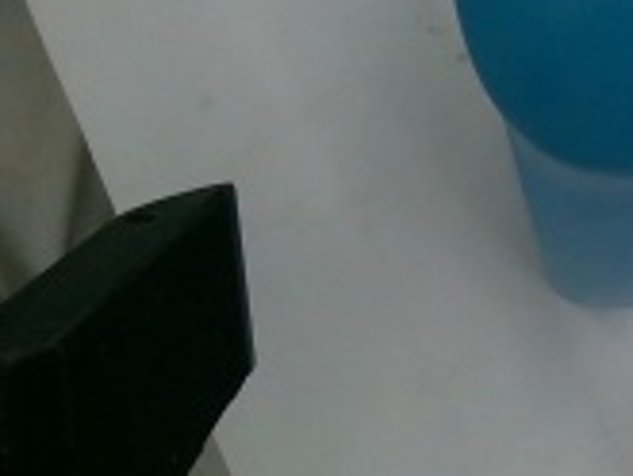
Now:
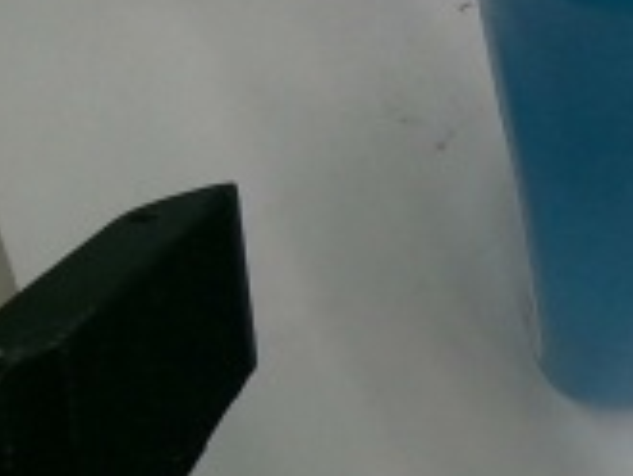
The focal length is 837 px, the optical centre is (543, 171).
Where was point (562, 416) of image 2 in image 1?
[555, 306]
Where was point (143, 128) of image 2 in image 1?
[193, 23]
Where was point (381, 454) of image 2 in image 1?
[406, 328]
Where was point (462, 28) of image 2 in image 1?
out of view
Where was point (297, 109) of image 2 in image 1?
[332, 12]
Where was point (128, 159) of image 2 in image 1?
[182, 53]
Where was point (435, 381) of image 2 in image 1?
[451, 271]
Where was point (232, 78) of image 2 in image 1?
out of view
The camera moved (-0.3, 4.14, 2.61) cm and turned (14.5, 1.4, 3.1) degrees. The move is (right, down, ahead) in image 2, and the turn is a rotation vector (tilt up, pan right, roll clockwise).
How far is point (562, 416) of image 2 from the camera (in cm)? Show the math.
Match in image 1: (555, 306)
Lens distortion: small
Corrected for the turn = (555, 306) rotated by (-14.5, -1.4, -3.1) degrees = (548, 537)
Disparity in y = 537 - 416 = 121 px
Pixels from centre = 537 - 171 = 366 px
Depth = (focal length * move down - pixels from centre * move ahead) / disparity = (837 * 4.14 - 366 * 2.61) / 121 = (3465.18 - 955.26) / 121 = 2509.92 / 121 = 20.7 cm
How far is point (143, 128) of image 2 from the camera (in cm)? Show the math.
Match in image 1: (193, 23)
Lens distortion: small
Corrected for the turn = (193, 23) rotated by (-14.5, -1.4, -3.1) degrees = (170, 256)
Disparity in y = 256 - 128 = 128 px
Pixels from centre = 256 - 171 = 85 px
Depth = (focal length * move down - pixels from centre * move ahead) / disparity = (837 * 4.14 - 85 * 2.61) / 128 = (3465.18 - 221.85) / 128 = 3243.33 / 128 = 25.3 cm
